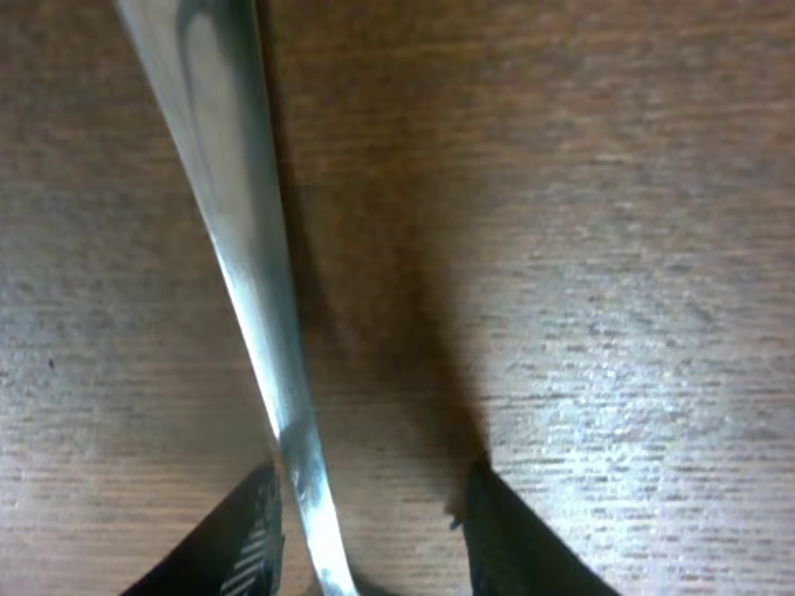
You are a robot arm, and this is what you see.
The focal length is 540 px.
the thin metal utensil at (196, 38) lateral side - Left
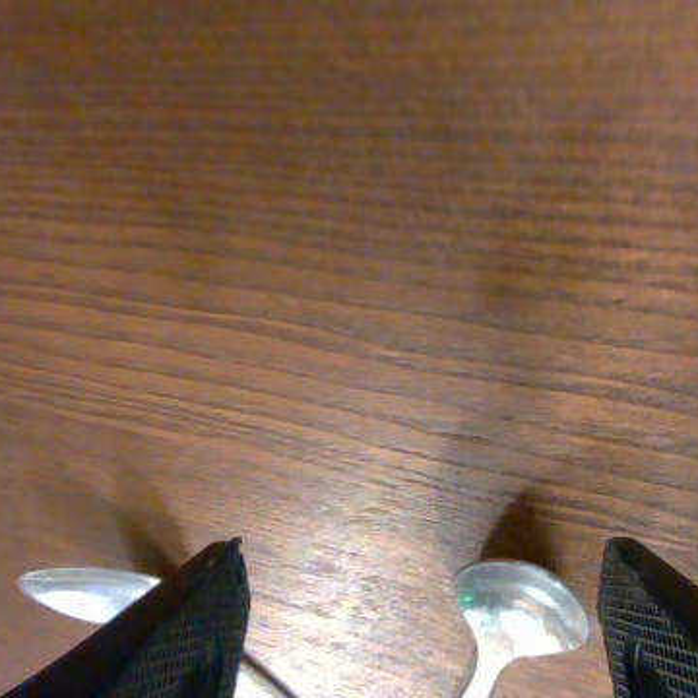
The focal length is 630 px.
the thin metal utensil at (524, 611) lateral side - Right
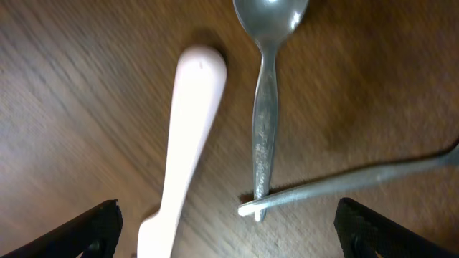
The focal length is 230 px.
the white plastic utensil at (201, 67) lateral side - Left
